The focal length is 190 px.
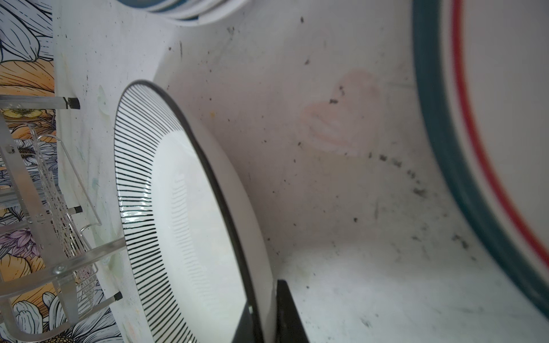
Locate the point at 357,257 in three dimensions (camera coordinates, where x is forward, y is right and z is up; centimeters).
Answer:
(9.7, 4.5, -3.6)

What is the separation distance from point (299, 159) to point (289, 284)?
0.080 m

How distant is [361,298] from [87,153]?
1.481 feet

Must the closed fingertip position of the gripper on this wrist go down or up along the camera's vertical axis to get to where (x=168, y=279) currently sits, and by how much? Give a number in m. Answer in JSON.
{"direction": "down", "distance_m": 0.041}

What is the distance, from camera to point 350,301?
0.345 ft

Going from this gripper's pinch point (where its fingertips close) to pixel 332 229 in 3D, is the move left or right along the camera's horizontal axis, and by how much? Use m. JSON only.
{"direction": "right", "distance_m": 0.035}

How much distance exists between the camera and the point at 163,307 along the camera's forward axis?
0.602 ft

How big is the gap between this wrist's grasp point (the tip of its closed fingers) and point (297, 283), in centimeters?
3.7

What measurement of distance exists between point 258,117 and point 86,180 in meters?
0.459

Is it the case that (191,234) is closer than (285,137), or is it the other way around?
(285,137)

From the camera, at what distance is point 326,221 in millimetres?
102

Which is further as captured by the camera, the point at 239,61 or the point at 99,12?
the point at 99,12

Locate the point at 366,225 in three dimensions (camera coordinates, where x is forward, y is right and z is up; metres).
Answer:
(0.091, 0.046, -0.019)

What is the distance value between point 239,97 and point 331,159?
0.065m

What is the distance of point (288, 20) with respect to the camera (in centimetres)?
8.9

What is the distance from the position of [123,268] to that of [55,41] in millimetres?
373

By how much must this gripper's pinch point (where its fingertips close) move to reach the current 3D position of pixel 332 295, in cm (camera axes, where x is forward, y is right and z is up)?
(1.7, 3.8, -1.1)

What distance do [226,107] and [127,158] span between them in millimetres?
101

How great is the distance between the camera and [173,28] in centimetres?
13.6

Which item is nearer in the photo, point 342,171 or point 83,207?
point 342,171

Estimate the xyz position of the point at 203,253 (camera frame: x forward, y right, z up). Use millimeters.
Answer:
(162, -56, -57)

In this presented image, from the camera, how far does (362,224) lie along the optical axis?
0.092 metres

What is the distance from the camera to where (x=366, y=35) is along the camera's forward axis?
0.243 feet

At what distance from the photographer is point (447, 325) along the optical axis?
0.266 ft

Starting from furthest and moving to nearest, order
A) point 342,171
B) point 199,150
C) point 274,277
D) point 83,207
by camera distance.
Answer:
point 83,207, point 274,277, point 342,171, point 199,150

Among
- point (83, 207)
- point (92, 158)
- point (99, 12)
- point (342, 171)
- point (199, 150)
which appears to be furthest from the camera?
point (83, 207)

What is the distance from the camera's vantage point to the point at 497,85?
0.046 metres
